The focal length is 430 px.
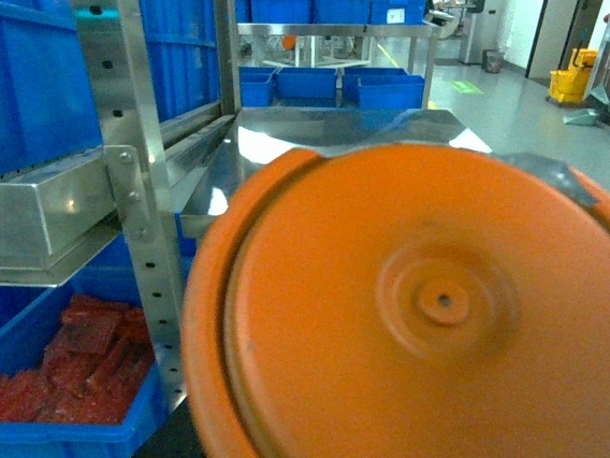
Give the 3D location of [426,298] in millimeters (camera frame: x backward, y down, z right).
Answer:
(-79, 13, 22)

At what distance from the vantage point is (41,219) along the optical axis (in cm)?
36.9

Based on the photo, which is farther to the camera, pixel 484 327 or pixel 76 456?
pixel 76 456

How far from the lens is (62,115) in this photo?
536mm

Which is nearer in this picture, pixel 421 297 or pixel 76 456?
pixel 421 297

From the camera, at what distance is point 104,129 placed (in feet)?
1.48

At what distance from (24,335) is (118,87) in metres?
0.69

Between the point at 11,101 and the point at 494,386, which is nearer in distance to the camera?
the point at 494,386

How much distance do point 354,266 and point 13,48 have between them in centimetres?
51.9

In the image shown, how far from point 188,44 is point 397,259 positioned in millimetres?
959

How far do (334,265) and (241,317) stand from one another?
0.02 m

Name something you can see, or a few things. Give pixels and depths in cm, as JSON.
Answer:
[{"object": "orange cap", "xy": [423, 314], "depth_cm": 7.7}]

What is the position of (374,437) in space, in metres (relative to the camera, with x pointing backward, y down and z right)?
(-0.068, 0.033, 0.011)

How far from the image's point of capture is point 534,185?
89mm

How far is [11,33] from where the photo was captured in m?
0.44

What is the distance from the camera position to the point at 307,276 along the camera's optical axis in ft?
0.27

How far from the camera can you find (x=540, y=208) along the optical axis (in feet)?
0.28

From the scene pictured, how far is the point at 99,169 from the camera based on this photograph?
455 millimetres
